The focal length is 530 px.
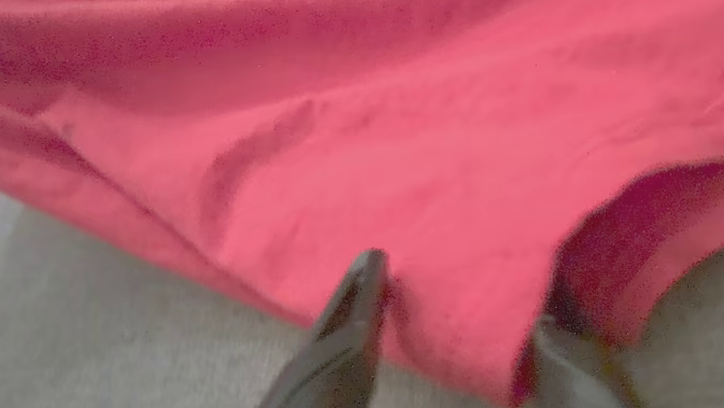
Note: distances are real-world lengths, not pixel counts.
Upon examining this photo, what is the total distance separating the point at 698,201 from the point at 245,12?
17.9 centimetres

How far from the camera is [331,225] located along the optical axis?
0.162 m

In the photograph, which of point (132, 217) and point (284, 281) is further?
point (132, 217)

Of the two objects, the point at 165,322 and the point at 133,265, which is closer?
the point at 165,322

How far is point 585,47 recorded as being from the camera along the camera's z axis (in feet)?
0.502

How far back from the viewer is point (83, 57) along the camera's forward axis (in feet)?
0.805

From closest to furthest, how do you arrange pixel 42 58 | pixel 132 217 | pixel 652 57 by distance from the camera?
1. pixel 652 57
2. pixel 132 217
3. pixel 42 58

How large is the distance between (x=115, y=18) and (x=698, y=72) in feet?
0.717

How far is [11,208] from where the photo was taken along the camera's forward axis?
326 millimetres

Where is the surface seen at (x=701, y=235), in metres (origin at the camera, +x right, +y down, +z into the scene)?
(0.074, 0.007, 0.106)

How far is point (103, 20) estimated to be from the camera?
23.6 cm

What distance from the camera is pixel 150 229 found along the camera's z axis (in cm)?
20.7

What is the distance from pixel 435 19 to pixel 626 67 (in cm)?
7.9

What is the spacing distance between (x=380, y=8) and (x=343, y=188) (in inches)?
3.15

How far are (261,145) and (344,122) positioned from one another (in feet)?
0.104

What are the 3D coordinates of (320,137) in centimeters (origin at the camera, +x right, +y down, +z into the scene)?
(-1.4, -2.3, 19.3)

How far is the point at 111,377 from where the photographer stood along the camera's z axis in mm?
190

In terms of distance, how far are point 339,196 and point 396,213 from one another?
2.5 cm

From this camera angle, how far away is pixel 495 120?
15.8 centimetres

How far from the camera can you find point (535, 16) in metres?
0.181

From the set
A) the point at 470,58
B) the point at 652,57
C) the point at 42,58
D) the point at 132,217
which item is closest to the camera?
the point at 652,57

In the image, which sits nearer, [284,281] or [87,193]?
[284,281]

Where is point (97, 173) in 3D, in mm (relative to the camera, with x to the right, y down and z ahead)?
(-105, -12, 231)
